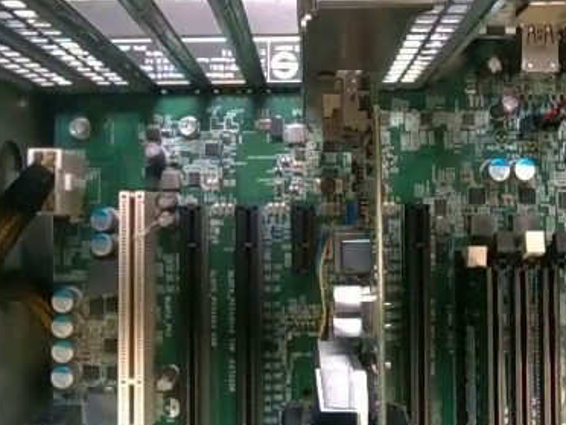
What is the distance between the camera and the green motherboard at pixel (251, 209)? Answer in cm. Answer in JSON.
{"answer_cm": 21.8}

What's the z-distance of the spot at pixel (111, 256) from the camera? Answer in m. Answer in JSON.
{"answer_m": 0.225}

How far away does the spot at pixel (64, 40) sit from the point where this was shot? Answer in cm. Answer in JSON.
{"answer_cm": 16.4}

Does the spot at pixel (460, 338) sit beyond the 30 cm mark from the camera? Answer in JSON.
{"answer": false}

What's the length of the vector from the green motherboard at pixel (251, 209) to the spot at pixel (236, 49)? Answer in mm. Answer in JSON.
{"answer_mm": 62}

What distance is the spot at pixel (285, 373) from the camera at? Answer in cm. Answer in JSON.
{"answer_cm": 22.5}

